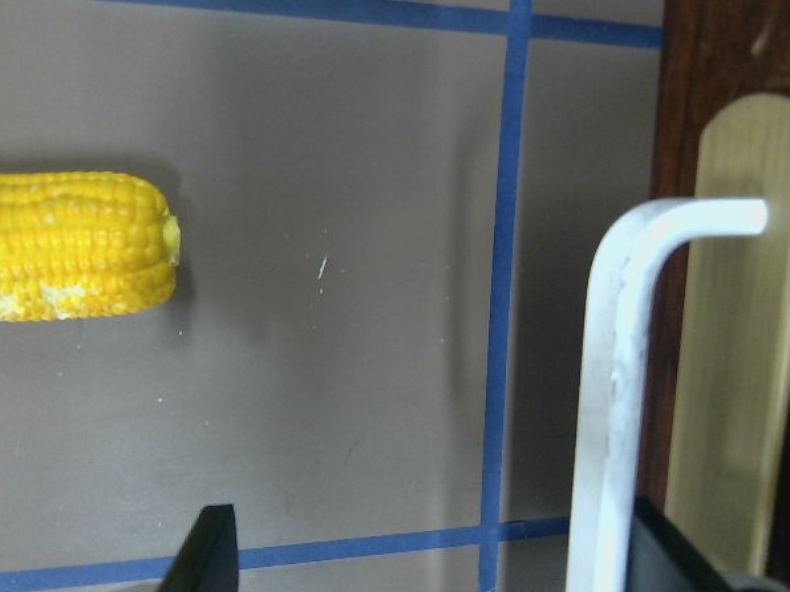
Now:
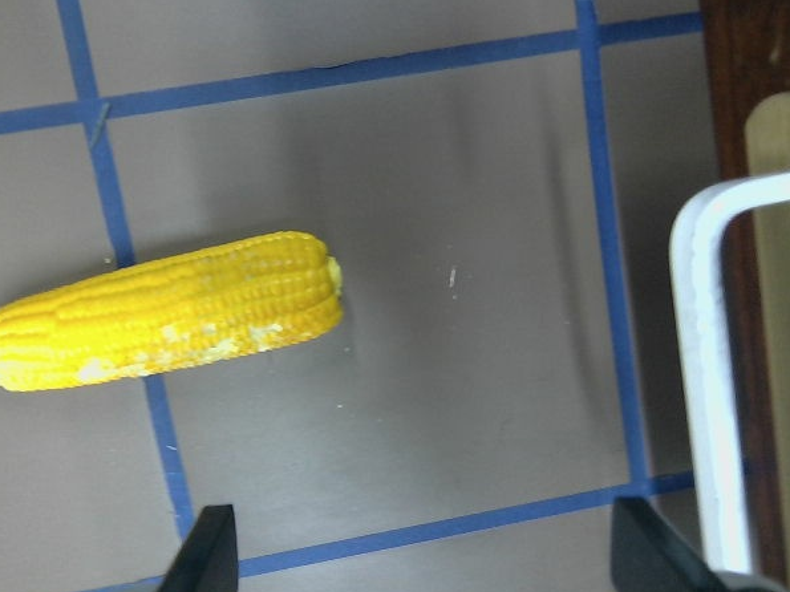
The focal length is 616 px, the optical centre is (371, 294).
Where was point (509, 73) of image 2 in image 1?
[425, 44]
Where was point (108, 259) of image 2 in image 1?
out of view
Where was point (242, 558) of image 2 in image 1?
[4, 570]
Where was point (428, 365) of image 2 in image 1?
[276, 366]
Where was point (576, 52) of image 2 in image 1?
[503, 38]
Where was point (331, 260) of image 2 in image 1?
[171, 220]
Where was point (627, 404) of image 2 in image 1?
[491, 440]
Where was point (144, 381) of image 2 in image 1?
out of view
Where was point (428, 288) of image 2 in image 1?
[291, 276]
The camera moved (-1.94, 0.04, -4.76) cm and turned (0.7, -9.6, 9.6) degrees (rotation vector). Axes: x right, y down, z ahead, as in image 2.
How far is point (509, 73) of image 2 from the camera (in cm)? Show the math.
Same point in image 1: (425, 44)
Lens distortion: small
Without the rotation = (425, 44) rotated by (-0.7, 9.6, -9.6) degrees = (487, 33)
Parallax in y = 33 - 73 = -40 px
Pixels from centre = 33 - 294 = -261 px
Depth = (focal length * move down - pixels from centre * move ahead) / parallax = (616 * 0.04 - (-261) * (-4.76)) / (-40) = (24.64 - 1242.36) / (-40) = -1217.72 / (-40) = 30.4 cm
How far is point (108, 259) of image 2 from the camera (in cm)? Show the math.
Same point in image 1: out of view, so can't triangulate
Depth by eye: about 29.5 cm
